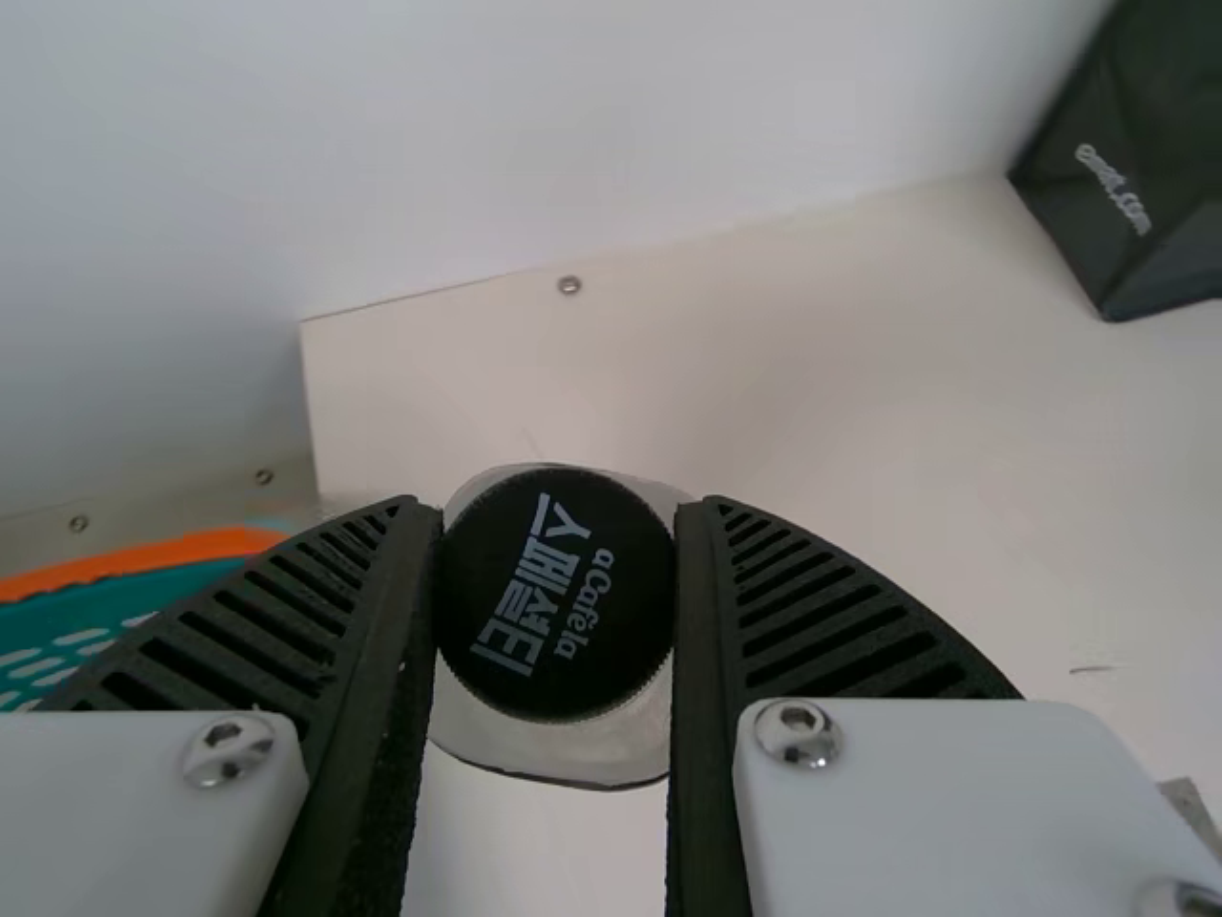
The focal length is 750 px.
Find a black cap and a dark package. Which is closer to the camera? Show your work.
Black cap: pixel (554, 612), depth ≈ 10.9 cm
Dark package: pixel (1117, 172), depth ≈ 42.8 cm
Compare the depths: 10.9 < 42.8
Answer: black cap
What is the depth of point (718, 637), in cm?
9.0
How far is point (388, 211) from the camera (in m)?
0.40
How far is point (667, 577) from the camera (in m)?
0.11
